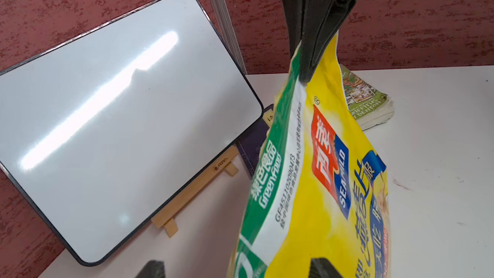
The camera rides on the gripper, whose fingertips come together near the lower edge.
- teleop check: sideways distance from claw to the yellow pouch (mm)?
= right by 53
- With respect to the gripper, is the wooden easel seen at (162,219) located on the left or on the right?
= left
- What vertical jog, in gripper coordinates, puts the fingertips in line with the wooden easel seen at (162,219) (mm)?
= down by 232
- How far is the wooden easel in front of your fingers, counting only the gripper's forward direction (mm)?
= 251
